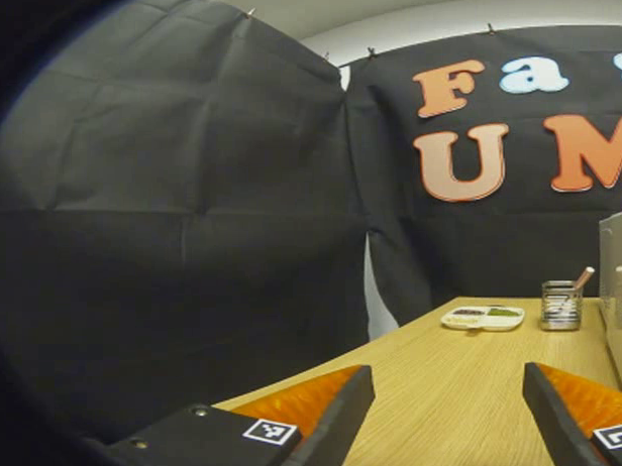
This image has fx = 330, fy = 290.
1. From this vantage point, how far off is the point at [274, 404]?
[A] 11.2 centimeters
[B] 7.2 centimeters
[A] 11.2 centimeters
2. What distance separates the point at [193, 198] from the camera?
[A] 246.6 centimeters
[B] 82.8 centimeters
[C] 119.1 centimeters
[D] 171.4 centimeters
[B] 82.8 centimeters
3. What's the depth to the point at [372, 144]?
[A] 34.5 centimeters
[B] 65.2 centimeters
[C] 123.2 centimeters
[C] 123.2 centimeters
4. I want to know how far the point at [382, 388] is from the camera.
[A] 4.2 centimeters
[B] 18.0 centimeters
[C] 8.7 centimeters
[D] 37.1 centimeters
[D] 37.1 centimeters
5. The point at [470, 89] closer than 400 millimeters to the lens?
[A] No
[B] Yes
[A] No
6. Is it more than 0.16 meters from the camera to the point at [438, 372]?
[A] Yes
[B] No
[A] Yes
